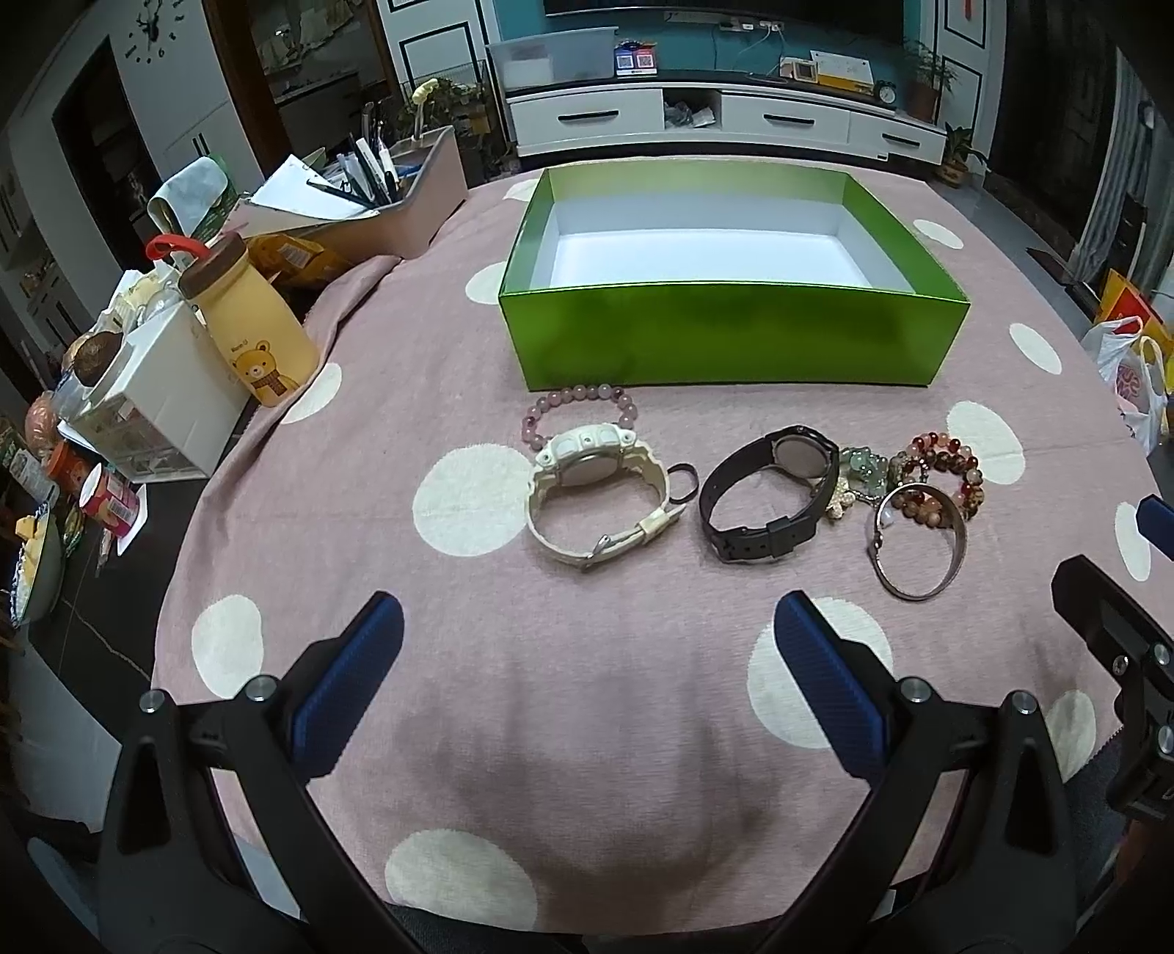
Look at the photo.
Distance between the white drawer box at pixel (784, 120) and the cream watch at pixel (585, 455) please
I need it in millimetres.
1996 millimetres
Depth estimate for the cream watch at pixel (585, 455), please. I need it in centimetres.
20 centimetres
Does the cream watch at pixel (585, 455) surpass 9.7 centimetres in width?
no
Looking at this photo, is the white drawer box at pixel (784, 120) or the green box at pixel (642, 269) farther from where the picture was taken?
the white drawer box
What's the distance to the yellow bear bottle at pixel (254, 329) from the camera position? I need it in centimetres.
26 centimetres
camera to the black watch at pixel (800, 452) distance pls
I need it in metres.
0.20 metres
